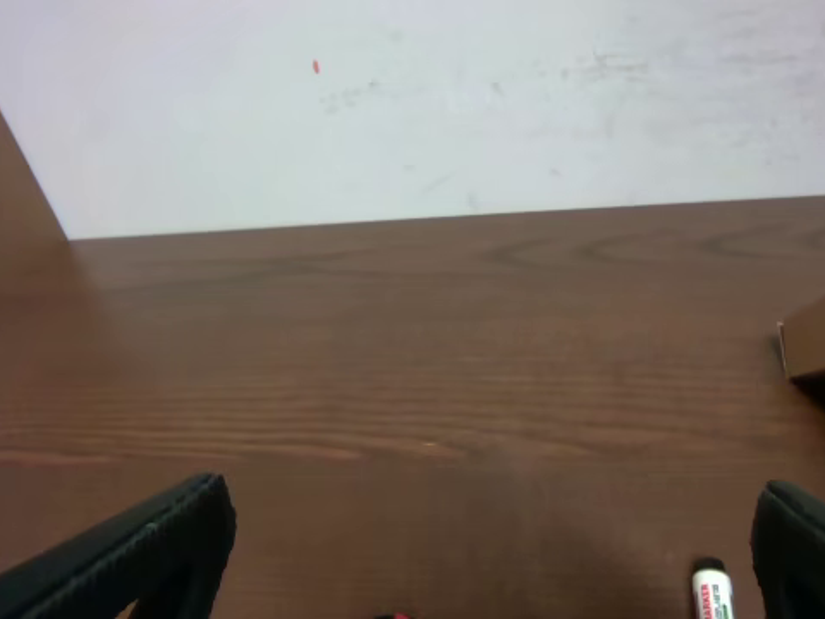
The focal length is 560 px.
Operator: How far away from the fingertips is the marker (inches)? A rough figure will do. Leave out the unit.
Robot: 8
